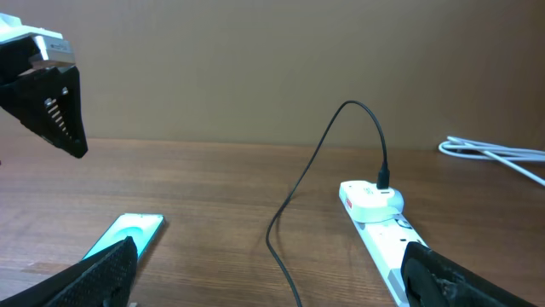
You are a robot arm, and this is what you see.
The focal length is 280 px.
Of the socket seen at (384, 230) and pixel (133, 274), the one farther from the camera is the socket seen at (384, 230).
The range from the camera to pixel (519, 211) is 41.7 centimetres.
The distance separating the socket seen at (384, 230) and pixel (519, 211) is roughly 25.0 centimetres.
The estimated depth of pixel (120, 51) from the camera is 59.0 centimetres.
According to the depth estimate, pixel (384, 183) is 36.6 centimetres from the camera.
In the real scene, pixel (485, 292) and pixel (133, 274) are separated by 10.1 centimetres, point to point.
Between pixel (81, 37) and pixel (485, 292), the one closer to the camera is pixel (485, 292).
